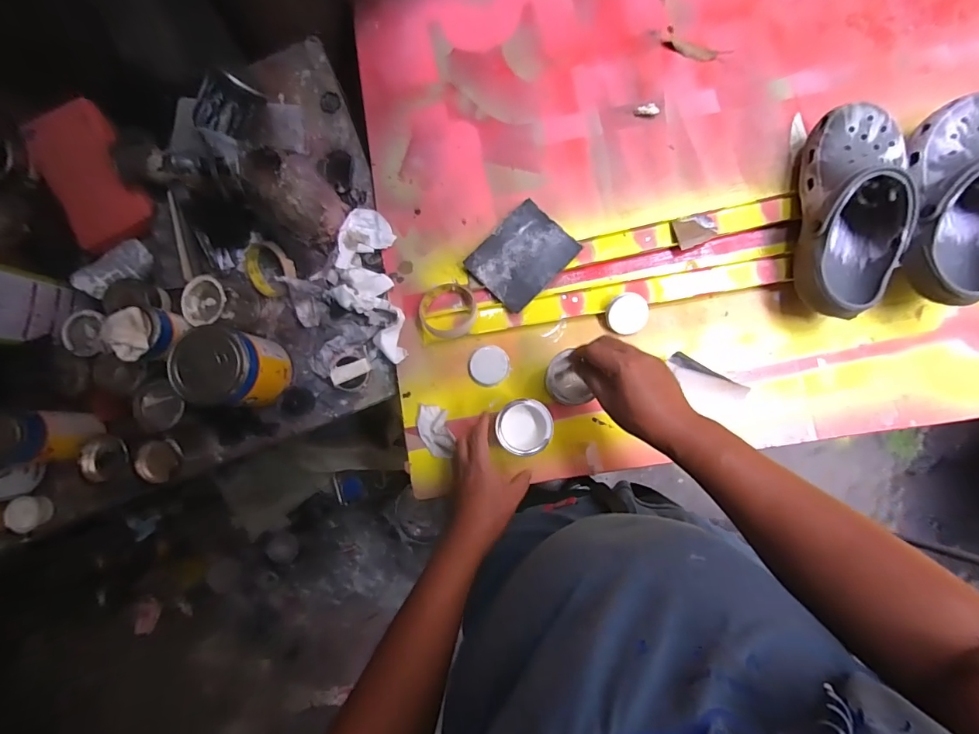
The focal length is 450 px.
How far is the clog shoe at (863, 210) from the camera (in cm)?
59.3
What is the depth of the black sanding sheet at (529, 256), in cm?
66.2
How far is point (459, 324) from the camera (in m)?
0.649
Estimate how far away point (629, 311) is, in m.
0.630
